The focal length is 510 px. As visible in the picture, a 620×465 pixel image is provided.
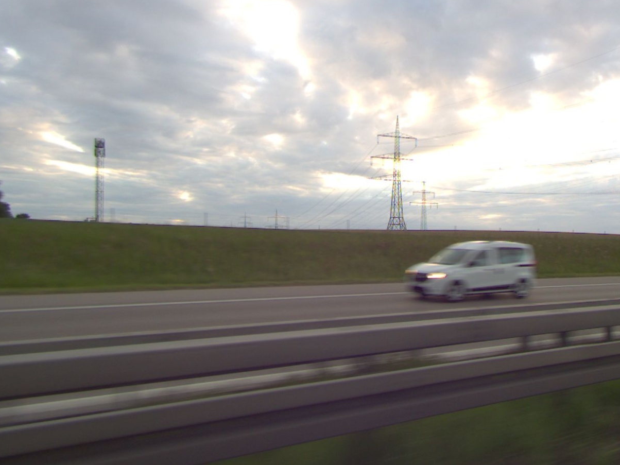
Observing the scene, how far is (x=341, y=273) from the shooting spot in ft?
76.1

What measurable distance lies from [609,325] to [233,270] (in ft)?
61.2

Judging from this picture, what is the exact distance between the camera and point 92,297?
586 inches

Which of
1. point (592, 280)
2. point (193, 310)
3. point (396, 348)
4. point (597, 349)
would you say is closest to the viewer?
point (396, 348)

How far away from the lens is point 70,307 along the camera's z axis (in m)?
12.9

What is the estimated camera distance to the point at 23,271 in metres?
18.0

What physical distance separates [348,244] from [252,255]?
22.4 feet

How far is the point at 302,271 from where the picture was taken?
22.1 metres

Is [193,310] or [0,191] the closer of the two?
[193,310]

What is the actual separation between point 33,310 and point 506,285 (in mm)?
13009

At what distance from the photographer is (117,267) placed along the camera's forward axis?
68.2ft

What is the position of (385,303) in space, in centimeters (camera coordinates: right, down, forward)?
(215, 192, 1420)

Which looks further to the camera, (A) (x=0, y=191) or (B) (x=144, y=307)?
(A) (x=0, y=191)

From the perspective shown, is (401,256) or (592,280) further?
(401,256)

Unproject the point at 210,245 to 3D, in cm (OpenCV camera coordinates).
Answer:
(-461, 60, 2459)

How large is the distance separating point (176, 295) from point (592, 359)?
13.1 metres

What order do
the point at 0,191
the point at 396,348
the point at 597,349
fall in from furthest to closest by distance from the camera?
the point at 0,191 → the point at 597,349 → the point at 396,348

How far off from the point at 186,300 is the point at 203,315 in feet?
9.27

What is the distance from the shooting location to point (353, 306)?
1349 cm

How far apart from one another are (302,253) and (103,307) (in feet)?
44.9

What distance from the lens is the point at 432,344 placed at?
11.0 ft

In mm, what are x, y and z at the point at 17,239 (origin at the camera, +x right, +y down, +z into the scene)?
(-11949, 314, 22315)

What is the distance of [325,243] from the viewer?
28.5 meters
